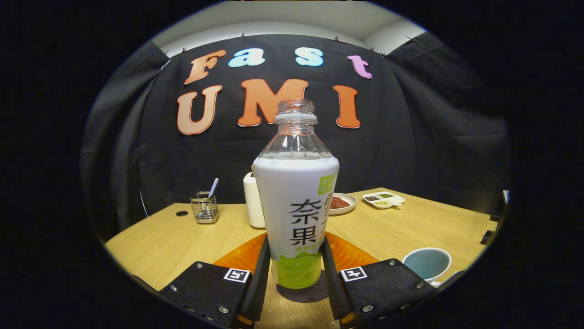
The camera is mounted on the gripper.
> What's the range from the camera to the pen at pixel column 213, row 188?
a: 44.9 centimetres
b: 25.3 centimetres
a: 44.9 centimetres
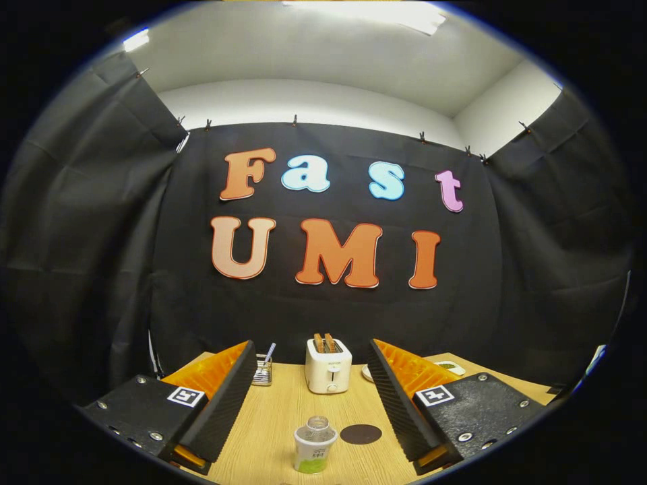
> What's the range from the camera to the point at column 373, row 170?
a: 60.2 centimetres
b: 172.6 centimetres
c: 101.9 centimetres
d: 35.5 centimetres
c: 101.9 centimetres
